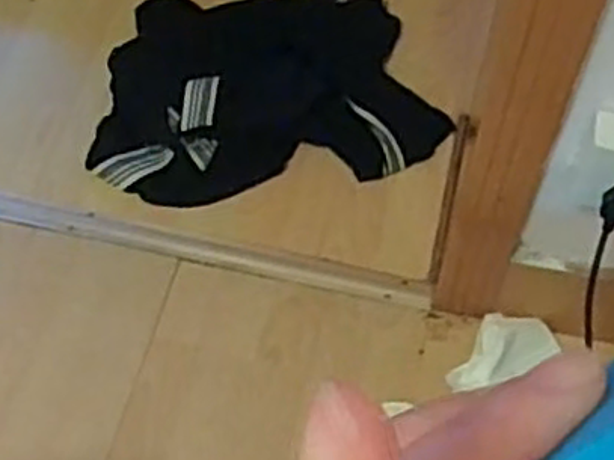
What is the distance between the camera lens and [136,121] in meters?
1.241

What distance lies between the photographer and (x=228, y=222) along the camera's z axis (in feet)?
3.942

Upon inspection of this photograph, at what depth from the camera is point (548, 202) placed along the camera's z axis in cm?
95.0

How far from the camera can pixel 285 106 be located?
1243 millimetres

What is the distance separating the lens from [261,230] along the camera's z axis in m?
1.201

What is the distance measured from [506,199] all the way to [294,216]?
1.080 ft

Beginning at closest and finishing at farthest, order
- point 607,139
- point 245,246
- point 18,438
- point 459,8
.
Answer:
1. point 607,139
2. point 18,438
3. point 245,246
4. point 459,8

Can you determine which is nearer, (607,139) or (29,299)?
(607,139)

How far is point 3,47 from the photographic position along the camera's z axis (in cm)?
134.0

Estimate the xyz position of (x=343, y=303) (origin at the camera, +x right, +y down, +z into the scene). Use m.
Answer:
(0.042, 0.087, 1.150)

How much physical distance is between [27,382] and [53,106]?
15.12 inches

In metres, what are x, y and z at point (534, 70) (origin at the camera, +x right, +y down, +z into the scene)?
(0.182, -0.127, 0.814)

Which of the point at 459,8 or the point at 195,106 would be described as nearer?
the point at 195,106

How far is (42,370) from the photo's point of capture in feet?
3.639

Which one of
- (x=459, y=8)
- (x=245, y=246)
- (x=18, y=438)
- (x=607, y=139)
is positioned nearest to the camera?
(x=607, y=139)

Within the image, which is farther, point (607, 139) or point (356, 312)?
point (356, 312)

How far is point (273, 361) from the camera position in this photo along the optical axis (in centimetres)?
110.6

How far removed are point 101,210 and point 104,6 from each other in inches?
12.69

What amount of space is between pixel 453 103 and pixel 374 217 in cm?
19.0

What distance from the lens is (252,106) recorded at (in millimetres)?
1229

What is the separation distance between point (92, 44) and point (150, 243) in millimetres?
317

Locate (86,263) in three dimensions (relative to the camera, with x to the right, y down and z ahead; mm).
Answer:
(-266, 40, 1178)

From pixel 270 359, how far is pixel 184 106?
0.328 metres
